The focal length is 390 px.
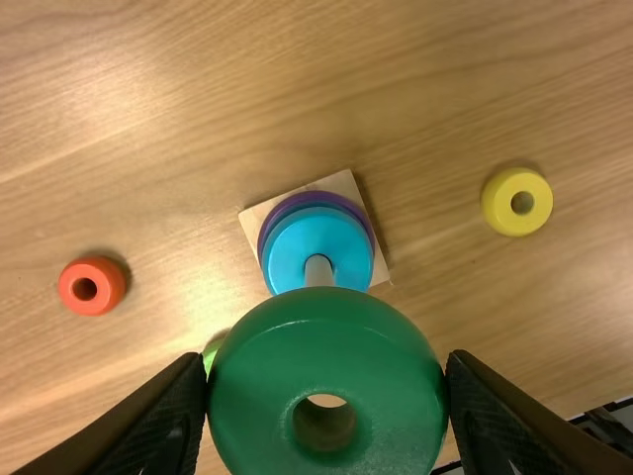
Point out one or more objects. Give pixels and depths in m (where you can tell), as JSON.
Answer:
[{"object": "dark green ring", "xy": [326, 346]}, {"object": "peg", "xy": [318, 270], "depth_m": 0.188}]

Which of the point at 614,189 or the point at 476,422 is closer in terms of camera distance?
the point at 476,422

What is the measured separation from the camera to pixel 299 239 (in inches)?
8.23

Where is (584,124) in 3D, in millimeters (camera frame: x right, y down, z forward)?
(196, -83, 284)

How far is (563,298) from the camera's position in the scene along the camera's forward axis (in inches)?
12.03

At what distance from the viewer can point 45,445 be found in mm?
309

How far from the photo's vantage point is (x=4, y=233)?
0.924ft

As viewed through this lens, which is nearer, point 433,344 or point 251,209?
point 251,209

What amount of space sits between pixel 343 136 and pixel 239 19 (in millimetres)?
107

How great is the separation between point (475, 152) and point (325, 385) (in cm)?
24.9

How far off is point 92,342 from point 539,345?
35.5 centimetres

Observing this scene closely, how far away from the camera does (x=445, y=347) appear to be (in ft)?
1.01

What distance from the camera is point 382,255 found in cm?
27.6

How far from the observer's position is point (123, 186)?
0.28 meters

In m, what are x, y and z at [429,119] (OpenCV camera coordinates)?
(0.080, -0.084, 0.280)

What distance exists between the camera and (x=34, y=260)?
0.29m

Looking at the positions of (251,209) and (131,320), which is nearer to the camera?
(251,209)

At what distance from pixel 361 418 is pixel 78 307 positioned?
26.0 cm
